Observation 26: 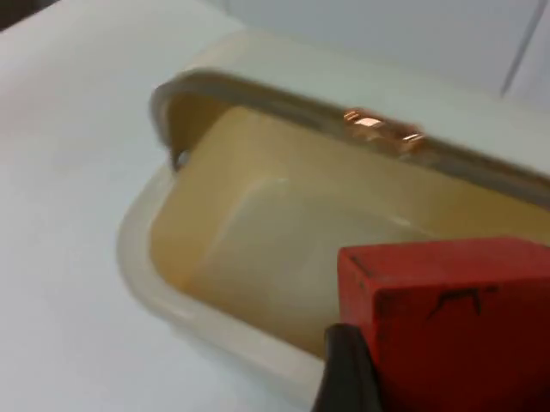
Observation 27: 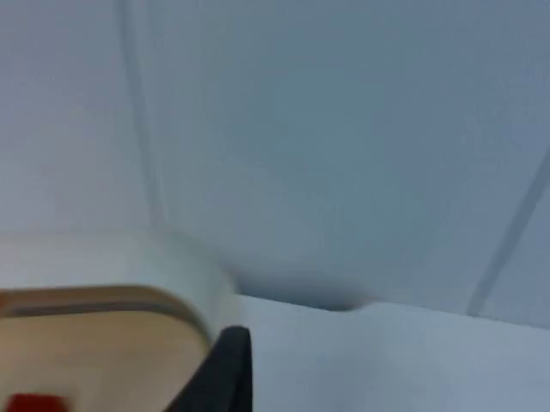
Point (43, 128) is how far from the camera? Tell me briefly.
23.2 inches from the camera.
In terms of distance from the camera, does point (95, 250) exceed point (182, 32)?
yep
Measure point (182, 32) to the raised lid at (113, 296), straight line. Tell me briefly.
approx 14.6 inches
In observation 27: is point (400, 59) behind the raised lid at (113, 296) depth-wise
nope
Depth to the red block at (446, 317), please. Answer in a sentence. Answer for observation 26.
The depth is 3.6 inches.
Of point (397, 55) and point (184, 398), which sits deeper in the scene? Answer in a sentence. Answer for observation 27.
Point (397, 55) is further away.
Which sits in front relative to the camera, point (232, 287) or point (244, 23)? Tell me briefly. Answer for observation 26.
Point (232, 287).
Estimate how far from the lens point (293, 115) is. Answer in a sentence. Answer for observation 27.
It's about 20.3 inches away.
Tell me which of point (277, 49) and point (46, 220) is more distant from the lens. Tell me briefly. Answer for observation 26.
point (277, 49)
